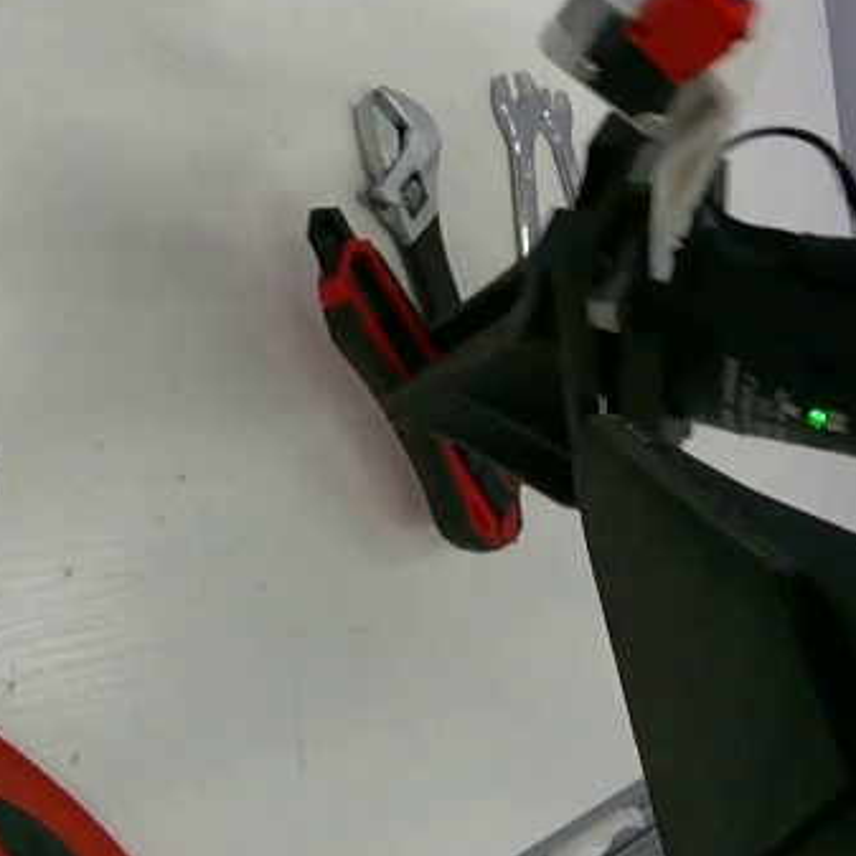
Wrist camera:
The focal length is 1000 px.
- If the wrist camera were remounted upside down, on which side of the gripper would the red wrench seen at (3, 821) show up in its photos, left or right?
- Right.
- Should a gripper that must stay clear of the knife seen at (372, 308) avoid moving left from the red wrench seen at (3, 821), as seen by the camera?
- No.
